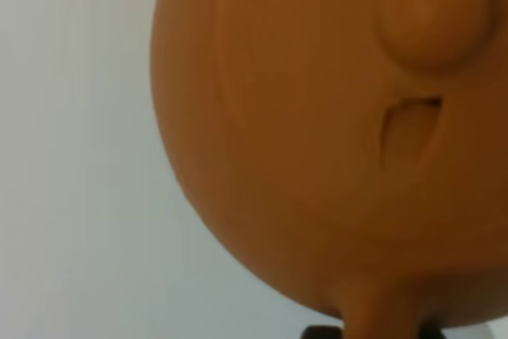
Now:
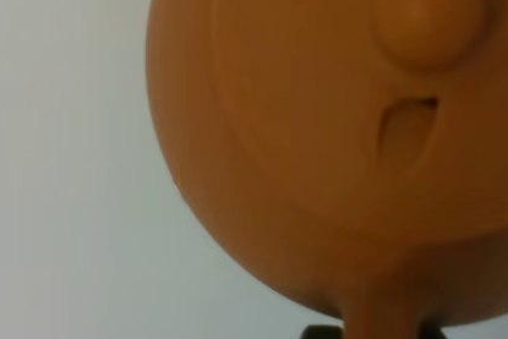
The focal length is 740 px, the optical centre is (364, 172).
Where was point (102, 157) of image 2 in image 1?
[42, 115]
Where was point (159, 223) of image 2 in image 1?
[94, 191]
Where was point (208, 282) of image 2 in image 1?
[138, 257]
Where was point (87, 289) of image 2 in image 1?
[8, 249]
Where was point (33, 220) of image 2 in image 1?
out of view
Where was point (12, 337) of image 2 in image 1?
out of view
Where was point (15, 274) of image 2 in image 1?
out of view
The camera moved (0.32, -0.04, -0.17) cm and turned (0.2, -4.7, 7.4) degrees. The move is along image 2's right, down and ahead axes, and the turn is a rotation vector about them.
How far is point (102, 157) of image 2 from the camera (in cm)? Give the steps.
Same point in image 1: (42, 115)
Lens distortion: small
Without the rotation = (42, 115) rotated by (-0.2, 4.7, -7.4) degrees = (107, 156)
Disparity in x = 107 - 102 = 5 px, too small to triangulate
Estimated depth: about 29.6 cm
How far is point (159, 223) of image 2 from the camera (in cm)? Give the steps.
Same point in image 1: (94, 191)
Lens distortion: small
Without the rotation = (94, 191) rotated by (-0.2, 4.7, -7.4) degrees = (165, 223)
Disparity in x = 165 - 159 = 6 px, too small to triangulate
Estimated depth: about 30.1 cm
